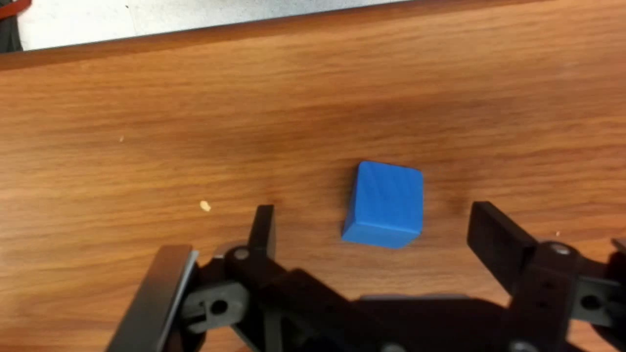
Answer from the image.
Operator: Give a pixel on the blue block, and its distance along the optical axis in m.
Robot: (389, 202), 0.156 metres
Operator: i need the depth for the point at (201, 55)
Robot: Roughly 0.155 metres.
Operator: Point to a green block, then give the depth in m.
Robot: Green block not found.
Operator: how far away is the point at (136, 118) from the point at (330, 56)
Robot: Roughly 0.092 metres.
